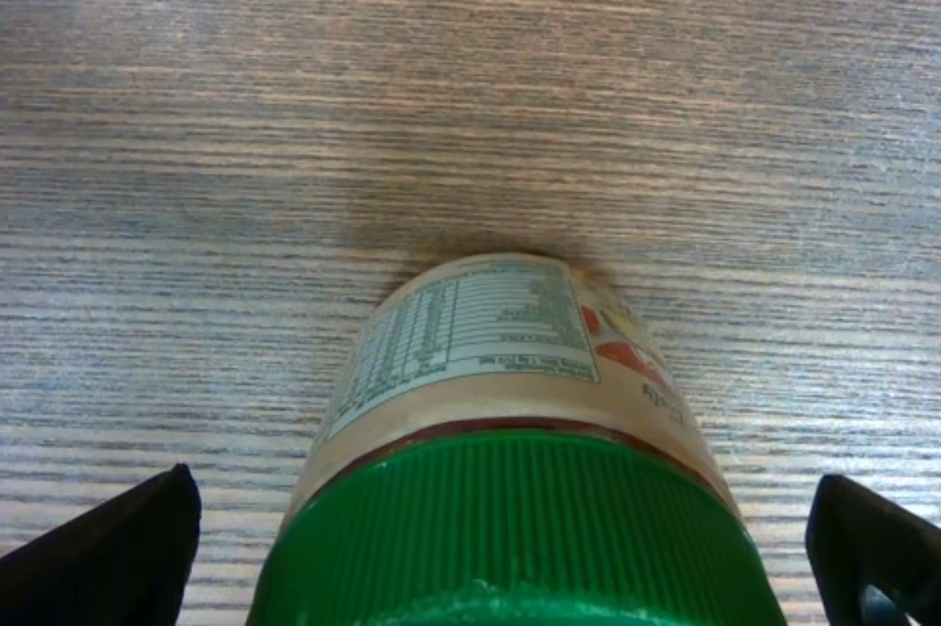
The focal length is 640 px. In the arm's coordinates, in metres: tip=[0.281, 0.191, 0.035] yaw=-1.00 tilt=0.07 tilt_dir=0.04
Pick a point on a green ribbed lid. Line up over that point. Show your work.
Green ribbed lid: at (519, 529)
Where the gripper would land: (495, 354)
Offset right in the image: about 0.001 m
Offset up in the image: about 0.023 m, after correcting for the viewing angle (in raw pixels, the point is below the landing spot)
Image right, in the arm's axes = (cos(yaw), sin(yaw)) = (cos(-1.00), sin(-1.00)) = (0.540, -0.841)
Image up, in the arm's axes = (-sin(yaw), cos(yaw)) = (0.841, 0.540)
Move = offset right * image right + offset up * image up = 0.001 * (0.540, -0.841) + 0.023 * (0.841, 0.540) = (0.020, 0.012) m
New position = tip + move = (0.281, 0.191) + (0.020, 0.012) = (0.301, 0.203) m
Length of the move = sqrt(0.020^2 + 0.012^2) = 0.023 m
Already lined up (within 0.02 m)? 0.023 >= 0.02, so no
